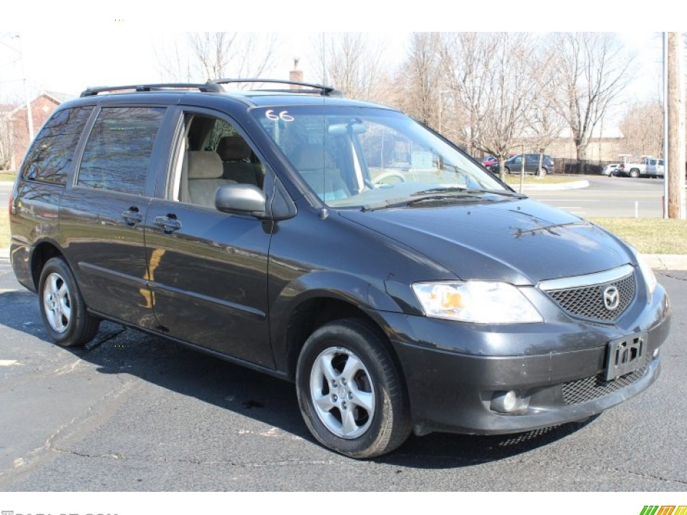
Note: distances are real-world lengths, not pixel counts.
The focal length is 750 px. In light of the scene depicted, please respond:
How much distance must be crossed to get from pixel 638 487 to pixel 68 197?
429cm

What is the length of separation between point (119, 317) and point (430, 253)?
263 cm

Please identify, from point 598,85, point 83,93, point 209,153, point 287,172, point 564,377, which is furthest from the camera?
point 598,85

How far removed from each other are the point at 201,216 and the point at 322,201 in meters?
0.85

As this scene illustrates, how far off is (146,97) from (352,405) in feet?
8.96

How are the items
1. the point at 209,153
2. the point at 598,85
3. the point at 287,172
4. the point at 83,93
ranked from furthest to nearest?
the point at 598,85 > the point at 83,93 > the point at 209,153 > the point at 287,172

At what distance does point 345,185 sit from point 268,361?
43.1 inches

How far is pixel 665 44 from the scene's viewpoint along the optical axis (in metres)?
15.3

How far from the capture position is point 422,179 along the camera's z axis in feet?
15.3

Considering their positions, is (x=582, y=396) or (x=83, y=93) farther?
(x=83, y=93)

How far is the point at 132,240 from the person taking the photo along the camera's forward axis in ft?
16.1

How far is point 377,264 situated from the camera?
3.58 meters

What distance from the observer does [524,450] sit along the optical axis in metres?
3.90

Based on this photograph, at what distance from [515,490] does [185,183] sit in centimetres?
275

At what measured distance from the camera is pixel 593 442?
3.98 metres

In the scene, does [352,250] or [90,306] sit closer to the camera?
[352,250]

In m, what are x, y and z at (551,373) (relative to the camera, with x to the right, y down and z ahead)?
(0.94, 0.53, 3.38)

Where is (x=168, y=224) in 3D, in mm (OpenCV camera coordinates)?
(-1084, -202, 4627)

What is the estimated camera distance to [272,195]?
412 cm

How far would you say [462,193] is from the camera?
15.0ft

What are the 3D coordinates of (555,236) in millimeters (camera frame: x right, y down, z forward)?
(1119, -111, 3947)

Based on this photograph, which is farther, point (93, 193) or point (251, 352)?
point (93, 193)

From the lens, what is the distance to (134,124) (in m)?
5.18
